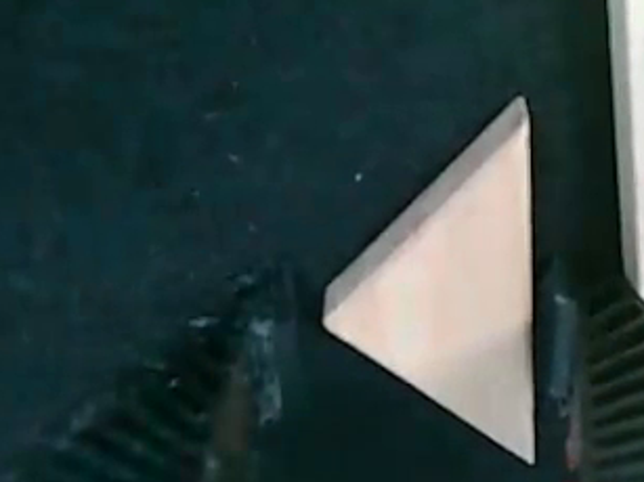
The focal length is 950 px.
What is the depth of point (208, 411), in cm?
10.1
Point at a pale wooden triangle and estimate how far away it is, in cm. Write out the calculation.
Position in the image: (431, 302)
Edges: (332, 283), (531, 280)
Span in pixels = sqrt((531 - 332)^2 + (283 - 280)^2) = 199 px
Physical span: about 2.5 cm
Depth = focal length * physical span / span in pixels = 950 * 2.5 / 199 = 11.9 cm
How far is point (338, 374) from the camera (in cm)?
12.5
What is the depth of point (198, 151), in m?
0.109
